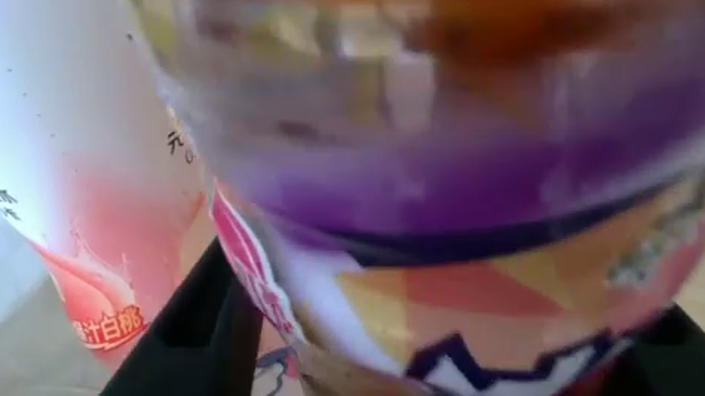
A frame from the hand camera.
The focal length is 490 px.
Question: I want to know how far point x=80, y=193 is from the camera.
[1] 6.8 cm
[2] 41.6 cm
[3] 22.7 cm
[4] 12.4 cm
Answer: [4] 12.4 cm

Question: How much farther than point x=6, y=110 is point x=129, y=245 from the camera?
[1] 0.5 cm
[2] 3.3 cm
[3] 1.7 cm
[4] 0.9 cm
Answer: [2] 3.3 cm

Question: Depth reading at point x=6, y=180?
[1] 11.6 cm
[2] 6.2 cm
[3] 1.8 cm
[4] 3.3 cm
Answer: [1] 11.6 cm

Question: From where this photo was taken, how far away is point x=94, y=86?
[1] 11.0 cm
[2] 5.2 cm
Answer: [1] 11.0 cm

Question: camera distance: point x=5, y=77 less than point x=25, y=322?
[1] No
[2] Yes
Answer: [2] Yes

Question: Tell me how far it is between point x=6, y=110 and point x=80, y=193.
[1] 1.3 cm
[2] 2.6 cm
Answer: [2] 2.6 cm

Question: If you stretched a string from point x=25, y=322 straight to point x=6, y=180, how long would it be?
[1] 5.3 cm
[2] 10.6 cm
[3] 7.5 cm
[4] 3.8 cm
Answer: [2] 10.6 cm

